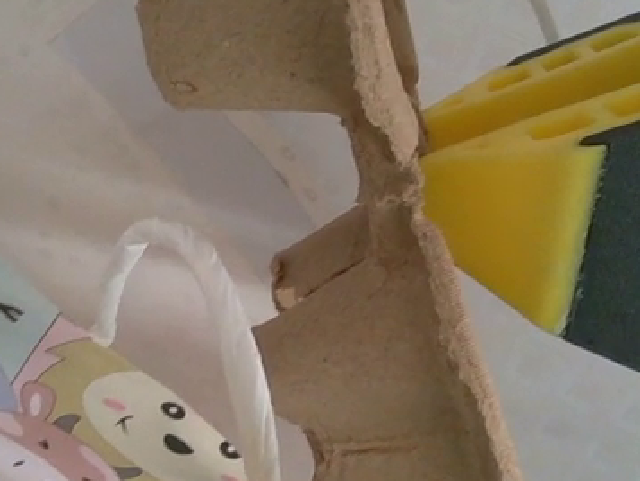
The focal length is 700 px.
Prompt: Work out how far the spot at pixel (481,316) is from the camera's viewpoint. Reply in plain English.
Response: It's about 67.6 cm away.

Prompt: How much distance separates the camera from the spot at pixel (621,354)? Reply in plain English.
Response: Somewhere near 12.8 cm.

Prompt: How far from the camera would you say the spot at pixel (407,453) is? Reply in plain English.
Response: 12.7 cm, roughly.

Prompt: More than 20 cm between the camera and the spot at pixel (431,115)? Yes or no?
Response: No.

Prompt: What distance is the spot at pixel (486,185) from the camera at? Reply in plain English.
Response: Roughly 12.7 cm from the viewpoint.

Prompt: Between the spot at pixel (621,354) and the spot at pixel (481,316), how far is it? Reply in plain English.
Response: Estimated: 56.0 cm.

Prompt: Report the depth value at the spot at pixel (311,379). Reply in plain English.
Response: Roughly 13.0 cm.

